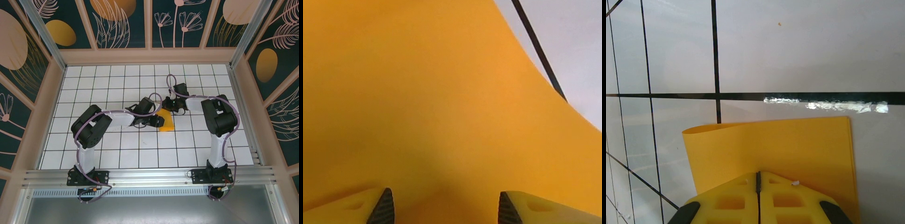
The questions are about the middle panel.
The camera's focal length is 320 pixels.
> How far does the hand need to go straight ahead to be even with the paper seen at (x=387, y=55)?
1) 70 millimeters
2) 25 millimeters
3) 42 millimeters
2
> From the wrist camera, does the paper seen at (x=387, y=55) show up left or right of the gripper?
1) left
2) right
1
